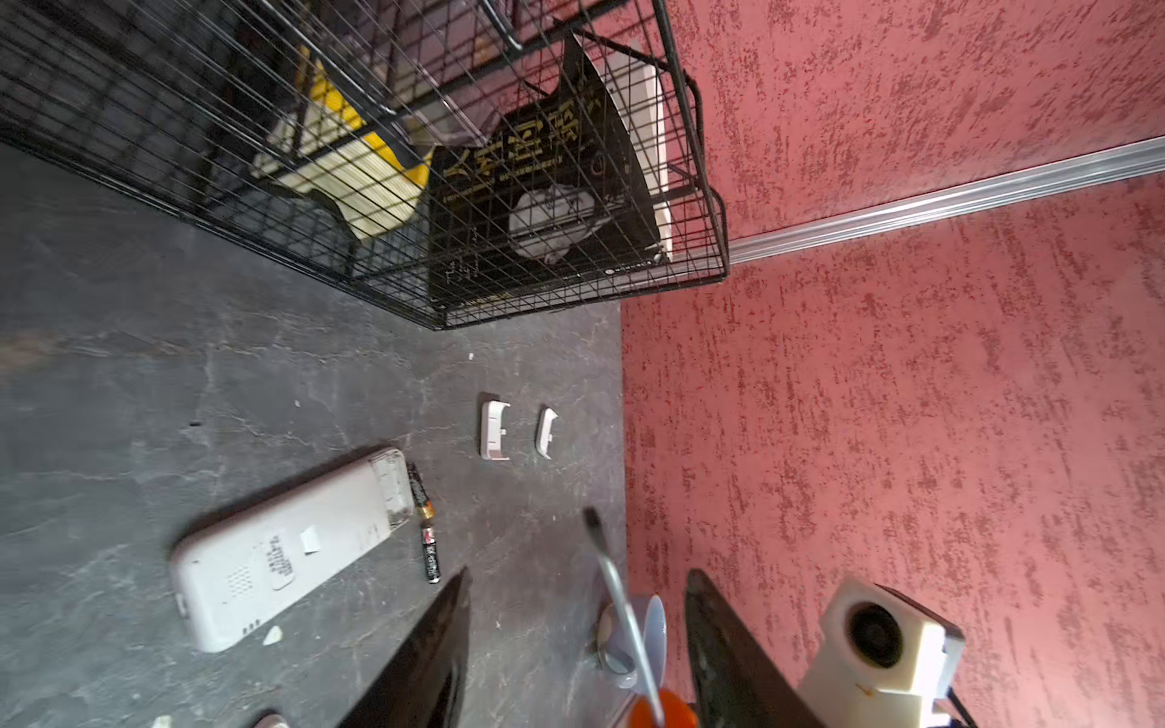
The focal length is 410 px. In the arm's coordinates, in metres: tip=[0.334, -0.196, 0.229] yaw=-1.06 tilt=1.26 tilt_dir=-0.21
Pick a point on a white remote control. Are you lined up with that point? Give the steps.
White remote control: pixel (295, 542)
Where the gripper would land if lowered straight down: (130, 559)
Error right in the picture ≈ 0.062 m
Error up in the picture ≈ 0.004 m
Picture right, in the arm's axes = (cos(yaw), sin(yaw)) = (cos(-1.06), sin(-1.06)) = (0.489, -0.872)
Picture up, in the arm's axes = (-sin(yaw), cos(yaw)) = (0.872, 0.489)
Move = error right · picture right + error up · picture up = 0.062 · (0.489, -0.872) + 0.004 · (0.872, 0.489) = (0.034, -0.052) m
New position = tip + move = (0.334, -0.196) + (0.034, -0.052) = (0.368, -0.248) m
Length of the move = √(0.034² + (-0.052)²) = 0.062 m
Lined up (within 0.02 m)? 0.062 ≥ 0.02, so no
